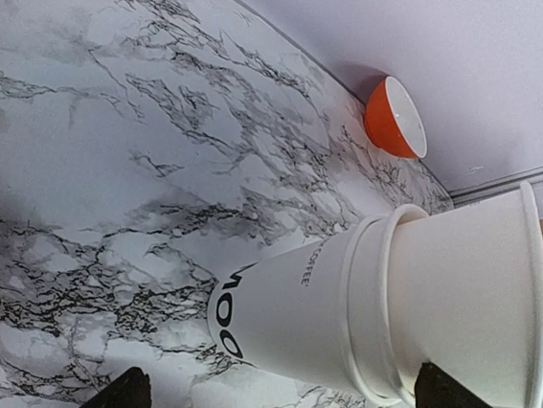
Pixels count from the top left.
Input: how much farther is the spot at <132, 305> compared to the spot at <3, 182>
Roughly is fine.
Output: Estimated 3 cm.
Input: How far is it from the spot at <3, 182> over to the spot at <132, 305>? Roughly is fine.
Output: My estimate is 10 cm.
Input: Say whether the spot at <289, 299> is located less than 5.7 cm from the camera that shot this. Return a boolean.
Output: False
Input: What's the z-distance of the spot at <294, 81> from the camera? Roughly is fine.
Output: 33 cm or so.
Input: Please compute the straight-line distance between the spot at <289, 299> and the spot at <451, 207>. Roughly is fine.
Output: Around 66 cm.
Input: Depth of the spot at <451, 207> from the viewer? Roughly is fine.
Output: It's roughly 66 cm from the lens.
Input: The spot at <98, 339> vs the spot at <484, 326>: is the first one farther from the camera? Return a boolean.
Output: True
